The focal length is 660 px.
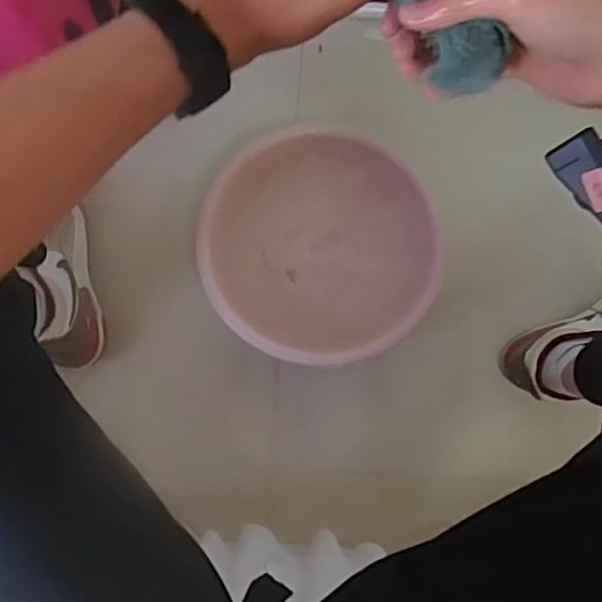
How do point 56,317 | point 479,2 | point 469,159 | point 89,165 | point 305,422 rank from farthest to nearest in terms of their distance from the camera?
1. point 305,422
2. point 469,159
3. point 56,317
4. point 479,2
5. point 89,165

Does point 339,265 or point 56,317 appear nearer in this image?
point 56,317

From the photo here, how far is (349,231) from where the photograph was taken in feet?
3.389

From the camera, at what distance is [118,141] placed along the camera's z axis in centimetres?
32.2

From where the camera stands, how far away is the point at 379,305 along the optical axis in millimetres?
1025

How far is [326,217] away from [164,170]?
0.362 meters

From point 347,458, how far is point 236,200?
0.560 metres

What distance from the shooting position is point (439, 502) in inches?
47.18

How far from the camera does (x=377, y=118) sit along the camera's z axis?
3.842 feet

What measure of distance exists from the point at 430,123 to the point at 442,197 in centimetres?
12.8

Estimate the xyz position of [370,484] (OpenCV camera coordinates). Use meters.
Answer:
(0.134, 0.352, 1.263)

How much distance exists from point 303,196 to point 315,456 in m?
0.540

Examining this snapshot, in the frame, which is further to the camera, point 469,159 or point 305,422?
point 305,422

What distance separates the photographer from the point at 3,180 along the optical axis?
0.275 meters

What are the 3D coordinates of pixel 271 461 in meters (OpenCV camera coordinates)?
(-0.059, 0.320, 1.314)

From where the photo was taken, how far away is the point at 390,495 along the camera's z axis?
1.243 meters

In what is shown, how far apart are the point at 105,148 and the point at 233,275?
2.400 ft

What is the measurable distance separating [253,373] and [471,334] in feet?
1.436

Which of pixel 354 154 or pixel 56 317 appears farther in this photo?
pixel 354 154

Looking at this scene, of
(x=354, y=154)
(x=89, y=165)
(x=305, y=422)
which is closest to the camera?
(x=89, y=165)

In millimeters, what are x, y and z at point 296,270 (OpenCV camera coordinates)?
(-7, -49, 1051)

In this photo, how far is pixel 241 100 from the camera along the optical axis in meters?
1.191

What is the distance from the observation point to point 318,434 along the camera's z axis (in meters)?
1.300
